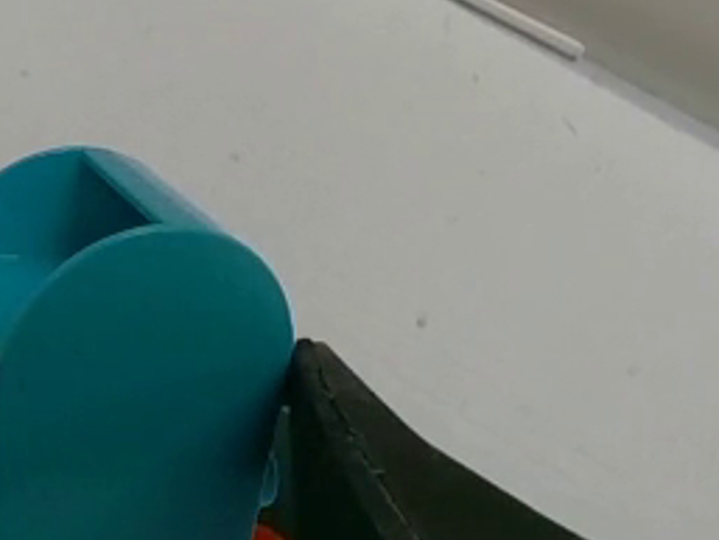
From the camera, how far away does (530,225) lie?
17.86 inches

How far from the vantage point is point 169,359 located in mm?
131

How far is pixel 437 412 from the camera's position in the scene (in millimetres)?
389

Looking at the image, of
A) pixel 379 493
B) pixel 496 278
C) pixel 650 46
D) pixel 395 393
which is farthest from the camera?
pixel 650 46

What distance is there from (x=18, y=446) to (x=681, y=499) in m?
0.32

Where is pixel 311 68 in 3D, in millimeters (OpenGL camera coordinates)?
(-20, 83, -460)

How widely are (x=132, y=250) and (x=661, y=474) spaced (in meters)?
0.32

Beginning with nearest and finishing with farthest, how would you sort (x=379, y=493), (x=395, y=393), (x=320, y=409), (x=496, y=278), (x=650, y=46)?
(x=379, y=493)
(x=320, y=409)
(x=395, y=393)
(x=496, y=278)
(x=650, y=46)

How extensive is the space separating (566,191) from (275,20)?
13.9cm

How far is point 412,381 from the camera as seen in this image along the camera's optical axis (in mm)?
392

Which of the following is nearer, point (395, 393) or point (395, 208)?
point (395, 393)

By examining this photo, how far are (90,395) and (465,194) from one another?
33.4cm

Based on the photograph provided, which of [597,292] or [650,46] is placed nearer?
[597,292]

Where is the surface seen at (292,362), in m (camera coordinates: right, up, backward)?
(-0.009, -0.011, -0.139)

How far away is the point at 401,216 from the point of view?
0.43 m

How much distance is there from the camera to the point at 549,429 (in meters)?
0.40

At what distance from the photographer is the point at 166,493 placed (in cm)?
13.7

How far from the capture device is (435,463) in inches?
4.08

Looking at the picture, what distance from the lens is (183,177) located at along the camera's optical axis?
0.40 metres

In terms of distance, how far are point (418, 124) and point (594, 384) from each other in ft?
0.41

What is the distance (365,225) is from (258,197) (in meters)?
0.04

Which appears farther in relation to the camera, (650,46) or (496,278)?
(650,46)

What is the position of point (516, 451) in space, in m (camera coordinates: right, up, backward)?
(0.052, -0.062, -0.392)
